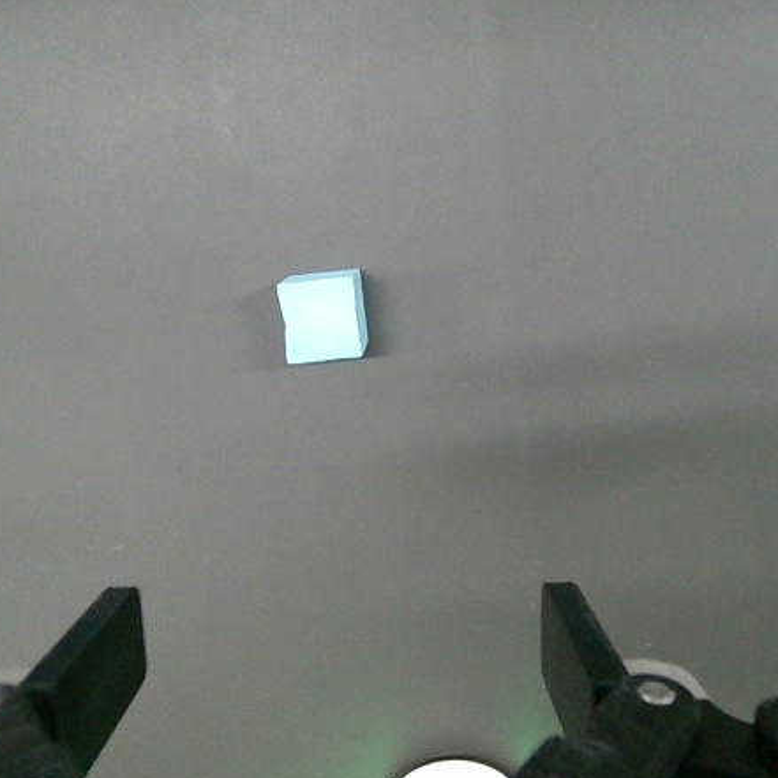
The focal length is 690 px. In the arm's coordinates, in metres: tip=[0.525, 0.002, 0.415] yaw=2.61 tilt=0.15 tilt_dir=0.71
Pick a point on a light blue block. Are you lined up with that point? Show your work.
Light blue block: pixel (321, 302)
Spot straight below the gripper: (399, 332)
Error right in the picture ≈ -0.056 m
Error up in the picture ≈ 0.033 m
Picture right, in the arm's axes = (cos(yaw), sin(yaw)) = (cos(2.61), sin(2.61)) = (-0.862, 0.507)
Picture up, in the arm's axes = (-sin(yaw), cos(yaw)) = (-0.507, -0.862)
Move = error right × picture right + error up × picture up = -0.056 × (-0.862, 0.507) + 0.033 × (-0.507, -0.862) = (0.032, -0.057) m
Target = tip + move = (0.525, 0.002) + (0.032, -0.057) = (0.557, -0.055) m
Distance to move = √(0.032² + (-0.057)²) = 0.065 m
Lined up (within 0.02 m)? 0.065 ≥ 0.02, so no
